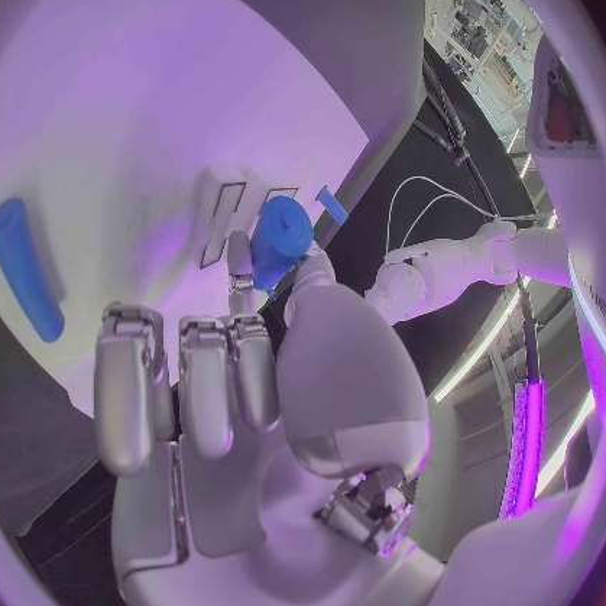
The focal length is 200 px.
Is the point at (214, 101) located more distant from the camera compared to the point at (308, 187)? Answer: no
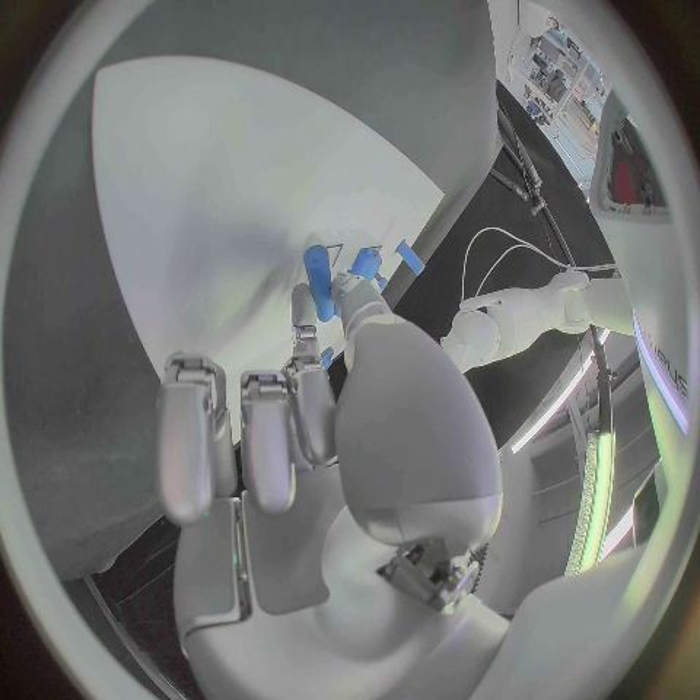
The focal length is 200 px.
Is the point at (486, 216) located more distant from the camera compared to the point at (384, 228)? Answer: yes
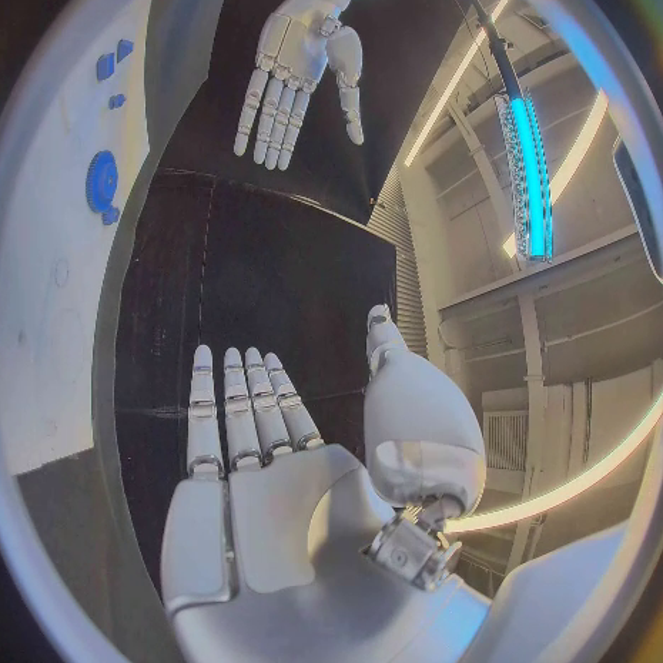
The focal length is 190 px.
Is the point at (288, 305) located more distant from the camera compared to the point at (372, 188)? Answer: no
